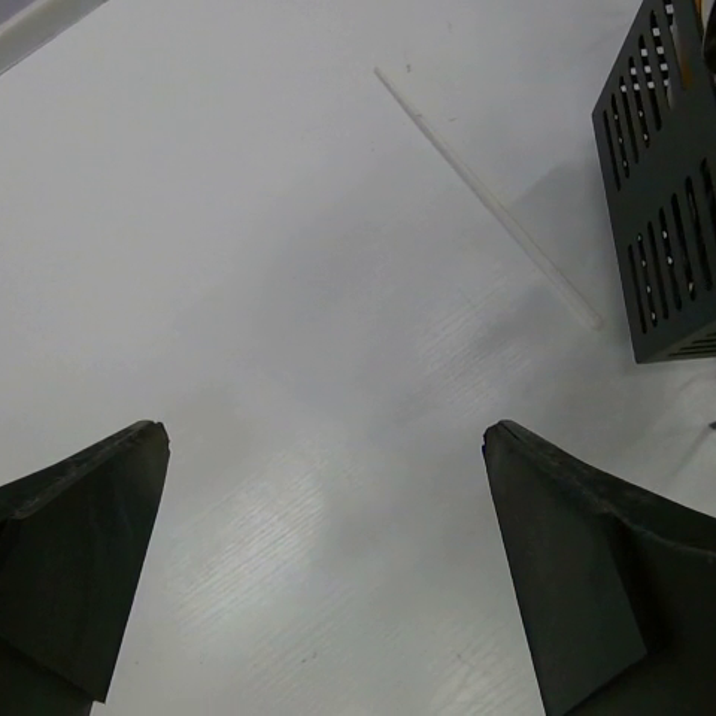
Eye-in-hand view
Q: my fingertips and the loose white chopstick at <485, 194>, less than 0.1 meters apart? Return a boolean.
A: False
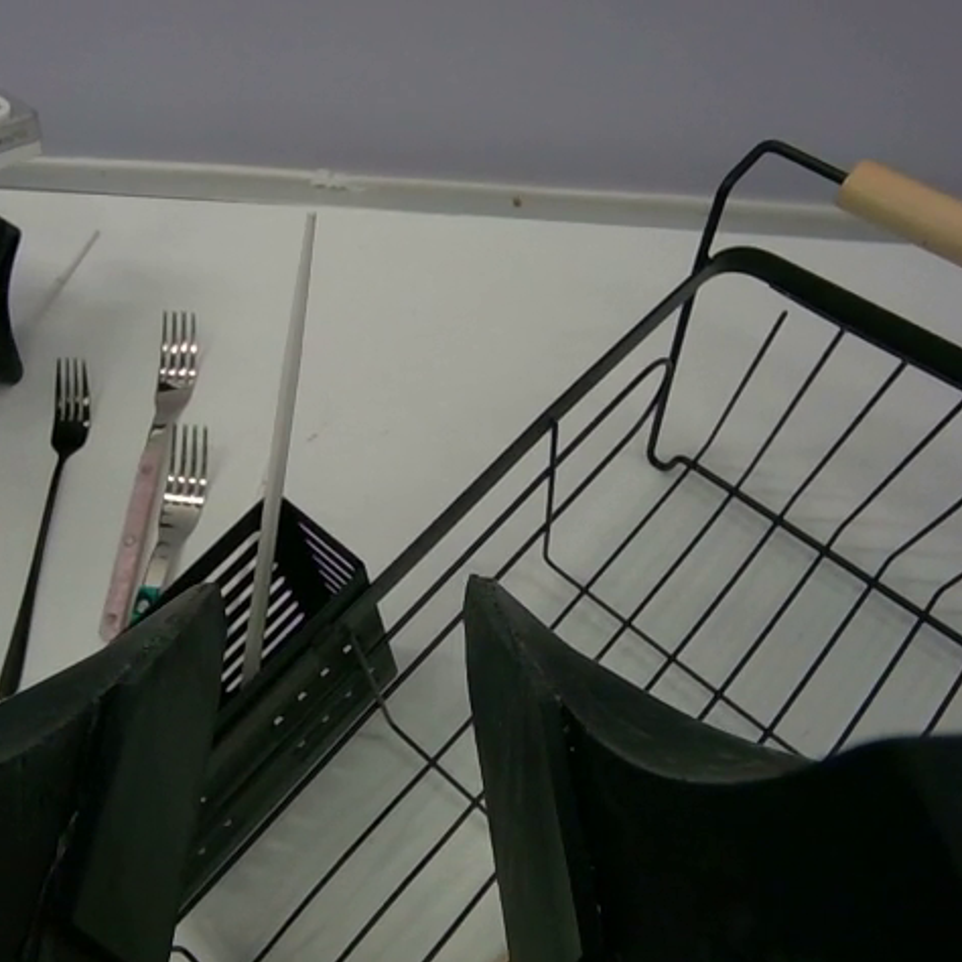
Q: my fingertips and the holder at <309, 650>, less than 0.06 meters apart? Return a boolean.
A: False
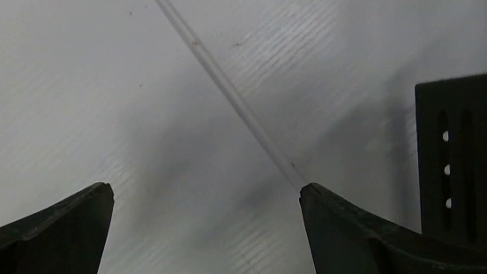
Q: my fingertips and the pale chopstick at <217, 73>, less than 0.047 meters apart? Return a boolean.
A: False
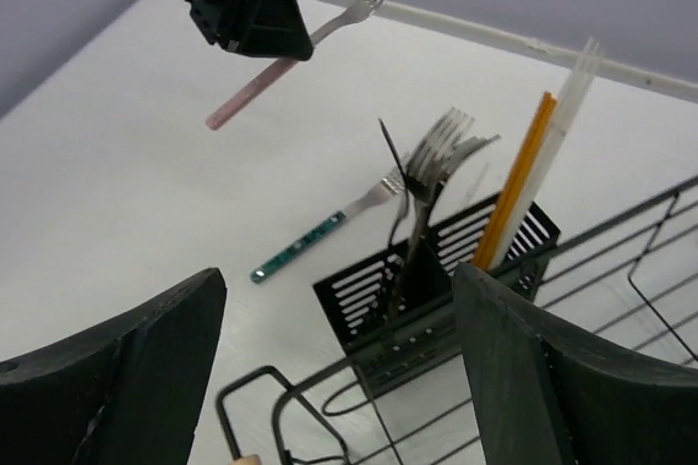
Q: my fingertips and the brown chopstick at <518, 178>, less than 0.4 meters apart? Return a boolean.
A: True
